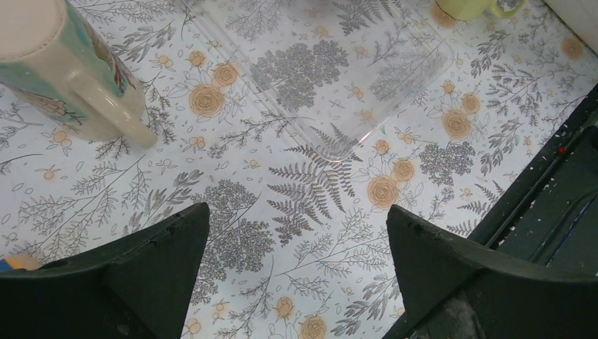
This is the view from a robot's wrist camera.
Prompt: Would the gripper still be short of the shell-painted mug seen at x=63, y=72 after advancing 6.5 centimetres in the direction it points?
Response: yes

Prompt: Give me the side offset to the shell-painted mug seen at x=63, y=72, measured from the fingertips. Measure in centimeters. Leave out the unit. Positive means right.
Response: -17.4

